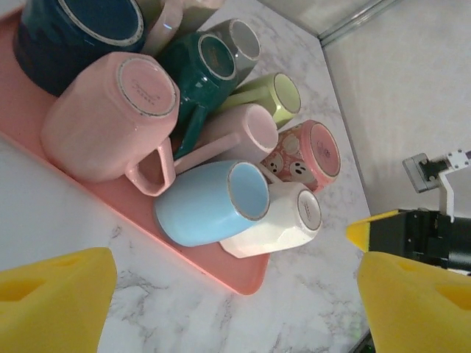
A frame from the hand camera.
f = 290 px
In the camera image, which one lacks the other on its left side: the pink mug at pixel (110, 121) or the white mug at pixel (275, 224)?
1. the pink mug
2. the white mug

1. the pink mug

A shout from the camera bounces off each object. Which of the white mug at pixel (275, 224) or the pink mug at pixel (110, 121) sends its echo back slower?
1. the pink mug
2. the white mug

2. the white mug

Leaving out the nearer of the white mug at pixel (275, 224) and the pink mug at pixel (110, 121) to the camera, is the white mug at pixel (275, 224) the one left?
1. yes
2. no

1. yes

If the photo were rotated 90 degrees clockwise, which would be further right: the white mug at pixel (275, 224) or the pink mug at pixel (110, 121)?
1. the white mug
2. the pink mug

2. the pink mug

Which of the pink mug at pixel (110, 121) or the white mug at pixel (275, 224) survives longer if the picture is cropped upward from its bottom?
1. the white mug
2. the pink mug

2. the pink mug

